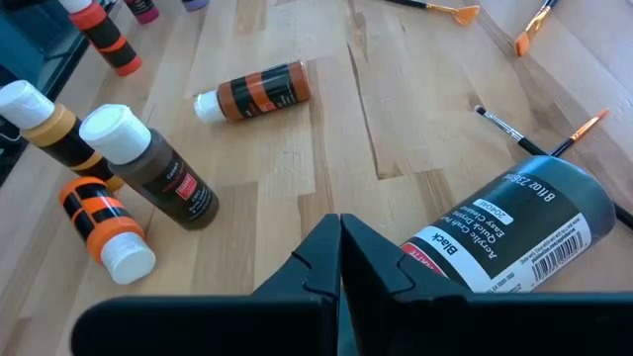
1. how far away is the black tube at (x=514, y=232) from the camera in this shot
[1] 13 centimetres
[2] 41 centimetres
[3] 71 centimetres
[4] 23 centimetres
1
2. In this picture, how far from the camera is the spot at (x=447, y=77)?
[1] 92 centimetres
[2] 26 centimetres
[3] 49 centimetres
2
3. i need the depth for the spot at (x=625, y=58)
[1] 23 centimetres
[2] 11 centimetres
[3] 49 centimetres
1
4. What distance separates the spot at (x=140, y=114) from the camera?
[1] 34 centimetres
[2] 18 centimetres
1
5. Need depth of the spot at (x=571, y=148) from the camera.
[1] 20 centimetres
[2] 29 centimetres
1
